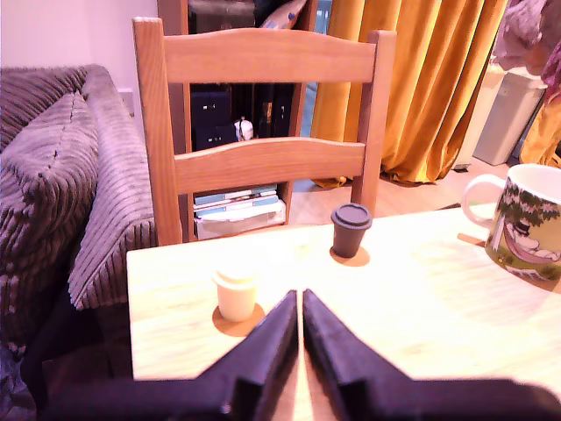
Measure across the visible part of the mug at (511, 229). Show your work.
Physical size ≈ 9.6 cm
Endpoints: (511, 167), (511, 272)
Size in pixels = 272 − 167 = 105 px
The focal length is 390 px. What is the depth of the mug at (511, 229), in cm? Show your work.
Depth = focal length × physical size / size in pixels = 390 × 9.6 / 105 = 35.7 cm
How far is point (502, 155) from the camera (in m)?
2.380
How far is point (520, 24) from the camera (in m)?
0.689
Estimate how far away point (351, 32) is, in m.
1.417
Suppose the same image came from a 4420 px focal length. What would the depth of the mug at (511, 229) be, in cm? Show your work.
Depth = focal length × physical size / size in pixels = 4420 × 9.6 / 105 = 404.1 cm
